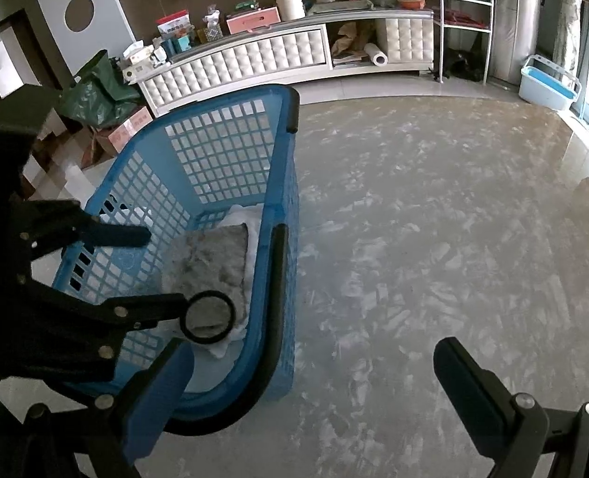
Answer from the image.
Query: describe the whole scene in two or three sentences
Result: It's an indoor room with a shiny grey patterned floor, and black robot gripper parts reach in from the left and the bottom right. A blue plastic basket holding grey and white cloths is on the left. Along the back there's a long white cabinet with a tufted-looking front and assorted items on top, plus a white metal rack to its right.
Query: how far away is the basket at [220, 150] from the camera in this shot
Roughly is fine. Use a full sentence.
Result: The z-distance from the camera to the basket at [220, 150] is 11 inches.
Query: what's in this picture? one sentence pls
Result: A blue plastic basket with cloths in it sits on a grey patterned floor, with black gripper parts in the foreground and a long white cabinet at the back.
Query: quick q: the long white cabinet at [243, 61] under 30 inches from the cam?
Result: No
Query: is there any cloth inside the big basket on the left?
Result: Yes, grey and white cloth.
